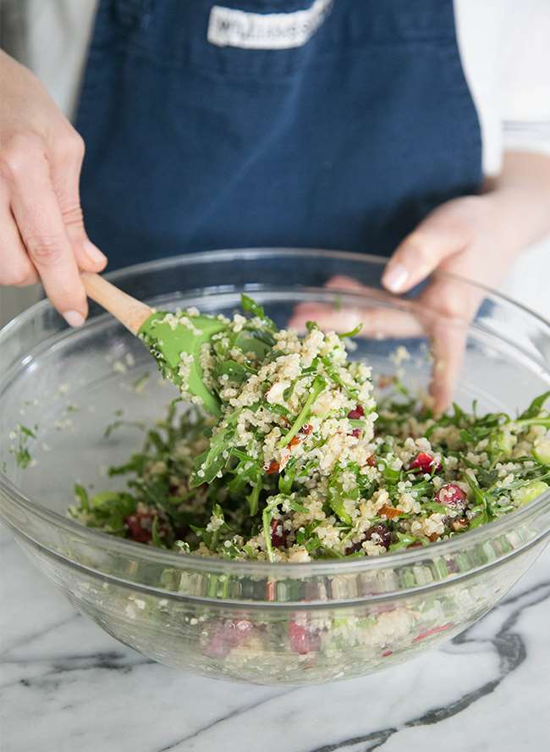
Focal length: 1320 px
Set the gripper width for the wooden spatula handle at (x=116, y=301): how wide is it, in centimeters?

About 1.4 cm.

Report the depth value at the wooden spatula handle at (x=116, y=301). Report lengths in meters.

About 0.728 m.

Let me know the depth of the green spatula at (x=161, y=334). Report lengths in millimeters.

About 712 mm.

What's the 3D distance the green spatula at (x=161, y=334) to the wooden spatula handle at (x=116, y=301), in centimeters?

About 3.5 cm.

